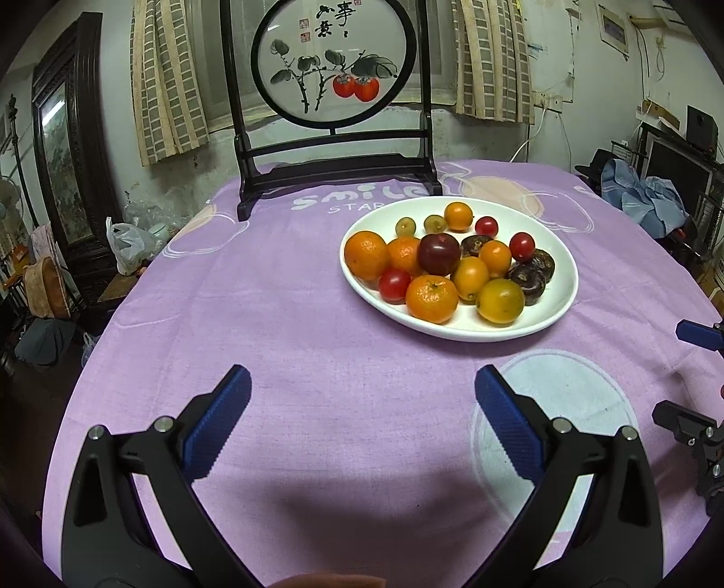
The distance of the round persimmon painting at pixel x=335, y=68 from the dark plum at pixel x=439, y=254 is about thirty-eight centimetres.
In this image, the depth of the white plate at pixel x=559, y=312 is roughly eighteen centimetres.
The depth of the round persimmon painting at pixel x=335, y=68 is thirty-five centimetres.
The dark plum at pixel x=439, y=254 has a depth from the camera of twenty-two centimetres.
The camera is separated from pixel x=427, y=72 by thirty-six centimetres.
